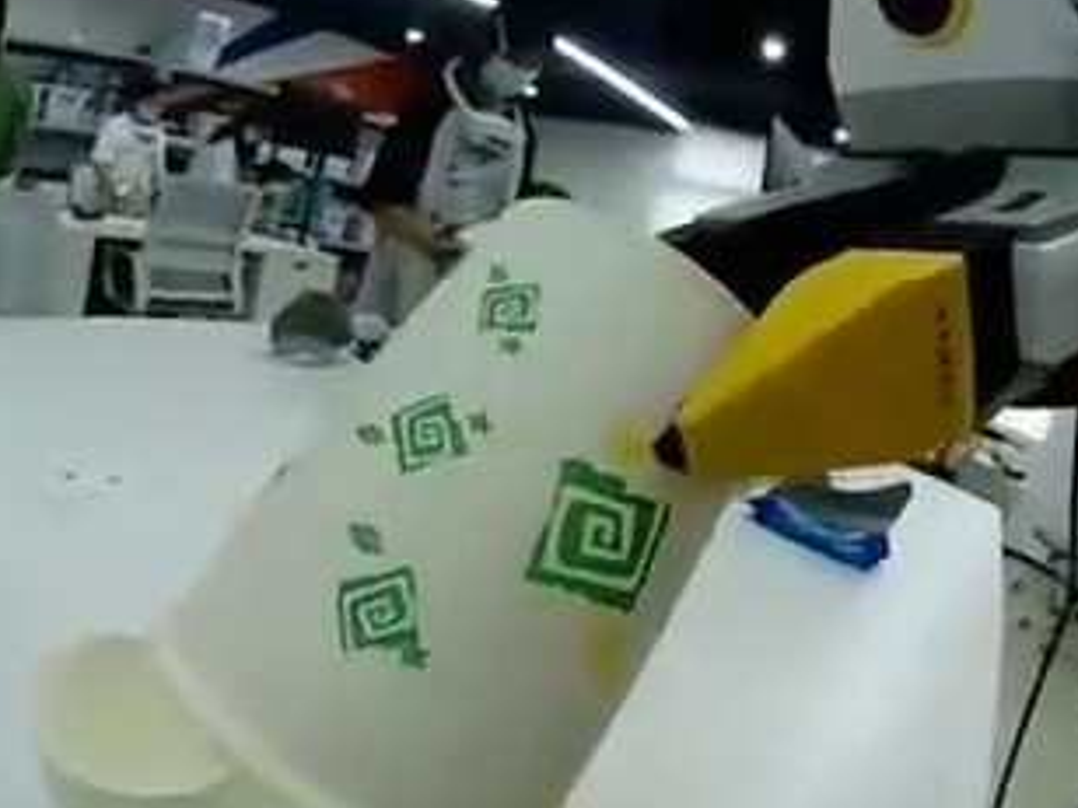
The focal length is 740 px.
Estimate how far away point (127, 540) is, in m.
0.43
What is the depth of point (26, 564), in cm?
36.9
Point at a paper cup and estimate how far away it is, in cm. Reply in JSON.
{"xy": [421, 627], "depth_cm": 8.3}
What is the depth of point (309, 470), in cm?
9.2
